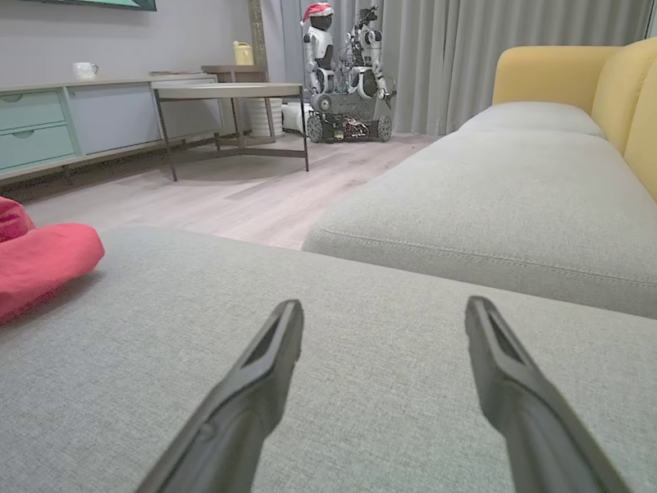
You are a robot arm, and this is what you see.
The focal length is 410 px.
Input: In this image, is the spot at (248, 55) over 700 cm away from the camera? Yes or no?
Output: No.
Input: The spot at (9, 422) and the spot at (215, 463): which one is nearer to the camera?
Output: The spot at (215, 463).
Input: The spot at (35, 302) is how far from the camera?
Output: 35.4 cm.
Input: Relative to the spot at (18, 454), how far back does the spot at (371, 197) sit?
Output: 45.4 cm.
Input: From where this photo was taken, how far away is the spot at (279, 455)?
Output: 18.8 cm.
